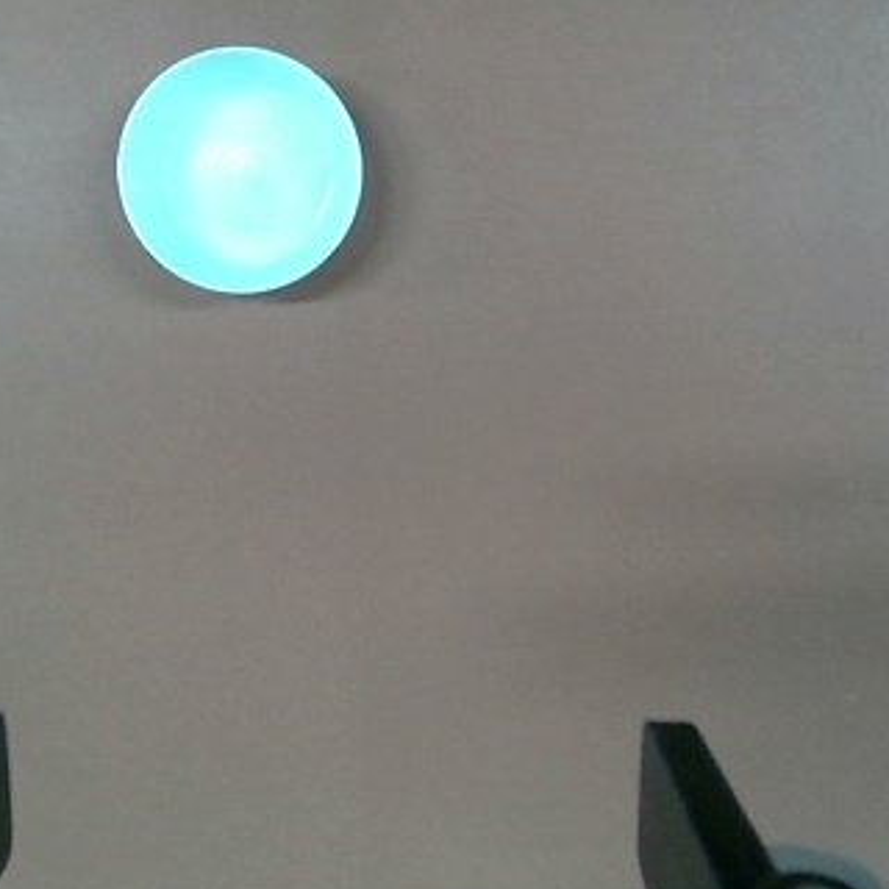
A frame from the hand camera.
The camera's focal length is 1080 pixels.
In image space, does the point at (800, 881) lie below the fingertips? Yes.
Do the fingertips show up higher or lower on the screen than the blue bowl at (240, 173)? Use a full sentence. The fingertips are lower in the photo.
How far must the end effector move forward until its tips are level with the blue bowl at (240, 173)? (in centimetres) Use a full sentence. To be level with the blue bowl at (240, 173), the gripper must still advance 42 cm.
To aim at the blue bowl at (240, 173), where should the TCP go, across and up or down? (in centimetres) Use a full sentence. In its own frame, the gripper should go toward the blue bowl at (240, 173) by 7 cm to the left and 11 cm up.
